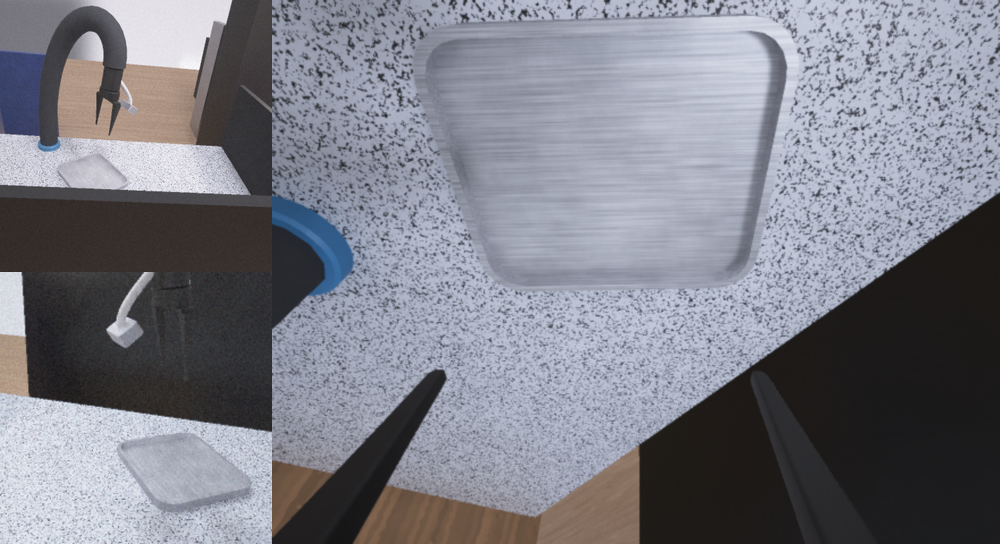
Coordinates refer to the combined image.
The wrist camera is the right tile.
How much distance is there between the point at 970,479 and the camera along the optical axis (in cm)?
41.1

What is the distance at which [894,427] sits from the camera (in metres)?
0.498

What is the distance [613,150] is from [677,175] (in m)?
0.049

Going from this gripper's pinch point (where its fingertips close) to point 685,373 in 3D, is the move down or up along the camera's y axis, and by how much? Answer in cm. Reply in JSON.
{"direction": "down", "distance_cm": 9.0}

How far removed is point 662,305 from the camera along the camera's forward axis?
1.158ft

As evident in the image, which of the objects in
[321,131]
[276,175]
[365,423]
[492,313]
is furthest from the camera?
[365,423]

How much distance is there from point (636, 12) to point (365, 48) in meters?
0.163

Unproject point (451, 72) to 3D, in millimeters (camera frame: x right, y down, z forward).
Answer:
(-114, -123, 224)

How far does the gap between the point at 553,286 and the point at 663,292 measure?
0.101 metres

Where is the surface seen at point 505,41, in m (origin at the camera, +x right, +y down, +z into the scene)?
(-0.076, -0.136, 0.214)

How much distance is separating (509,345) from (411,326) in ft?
0.322

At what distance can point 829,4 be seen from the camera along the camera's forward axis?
8.07 inches

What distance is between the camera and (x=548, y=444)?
0.528 m

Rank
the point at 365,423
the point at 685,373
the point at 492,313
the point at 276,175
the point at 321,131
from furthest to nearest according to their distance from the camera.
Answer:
the point at 365,423 → the point at 685,373 → the point at 492,313 → the point at 276,175 → the point at 321,131

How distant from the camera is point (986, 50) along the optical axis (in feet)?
0.717

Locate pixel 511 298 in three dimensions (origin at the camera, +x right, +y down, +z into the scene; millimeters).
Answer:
(-118, 24, 346)

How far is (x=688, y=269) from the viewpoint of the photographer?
1.050 ft

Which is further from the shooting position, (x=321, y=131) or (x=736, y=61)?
(x=321, y=131)

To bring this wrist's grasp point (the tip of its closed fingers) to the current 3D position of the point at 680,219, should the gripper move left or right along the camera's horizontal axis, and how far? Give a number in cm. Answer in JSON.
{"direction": "right", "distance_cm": 4.6}

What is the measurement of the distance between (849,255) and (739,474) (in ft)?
1.753

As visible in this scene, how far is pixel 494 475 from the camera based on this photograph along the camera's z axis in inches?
23.38

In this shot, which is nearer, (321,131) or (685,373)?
(321,131)

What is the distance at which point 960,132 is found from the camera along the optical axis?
24.9 centimetres

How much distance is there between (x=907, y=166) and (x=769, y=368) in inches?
21.30

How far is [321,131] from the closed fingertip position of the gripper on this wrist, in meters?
0.284

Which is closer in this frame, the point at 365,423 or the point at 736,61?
the point at 736,61

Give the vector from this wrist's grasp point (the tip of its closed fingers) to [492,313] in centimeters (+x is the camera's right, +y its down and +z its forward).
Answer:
(-13.2, 1.3, 26.2)
